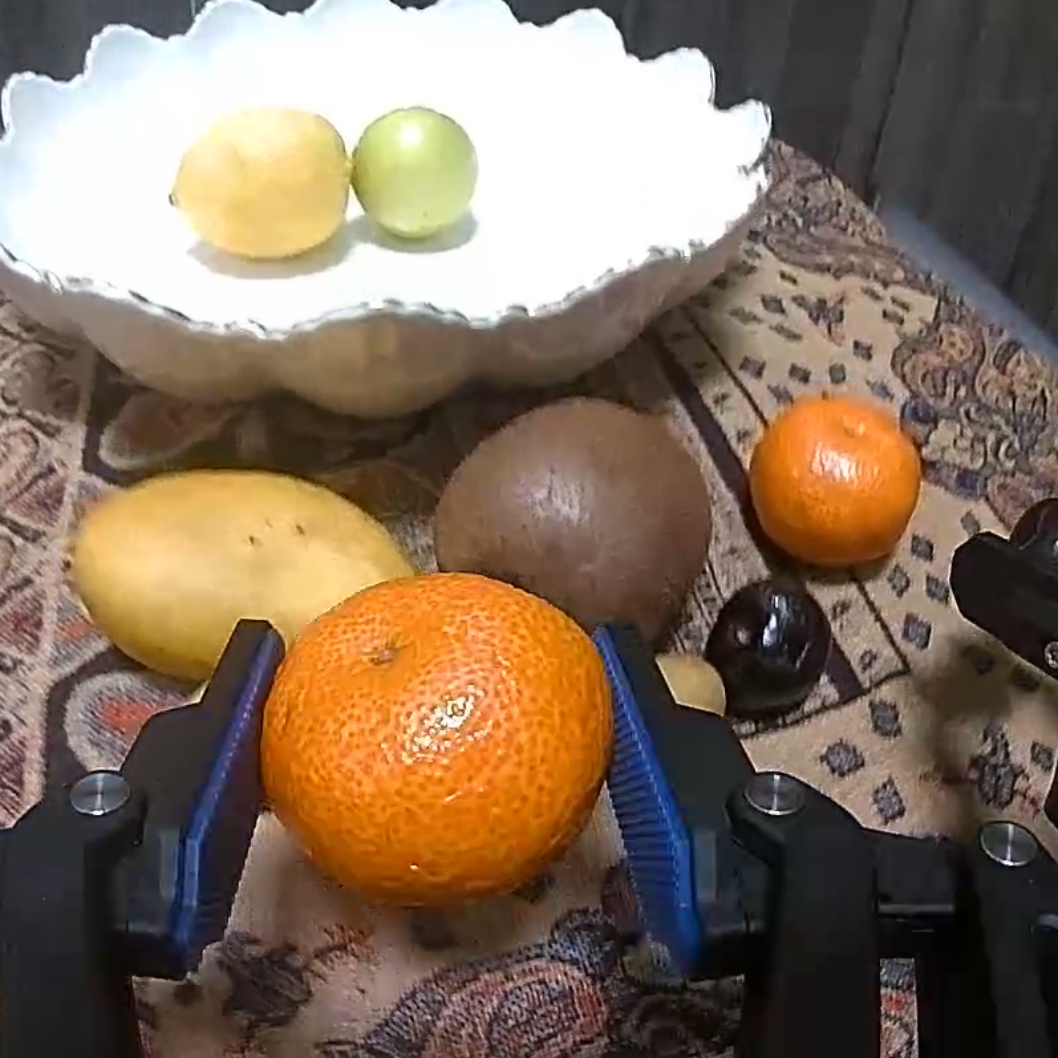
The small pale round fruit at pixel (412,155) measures 0.044m across.
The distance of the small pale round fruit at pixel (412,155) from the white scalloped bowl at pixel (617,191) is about 0.088m.
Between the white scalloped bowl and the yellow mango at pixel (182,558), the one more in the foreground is the yellow mango.
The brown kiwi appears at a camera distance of 0.156m.
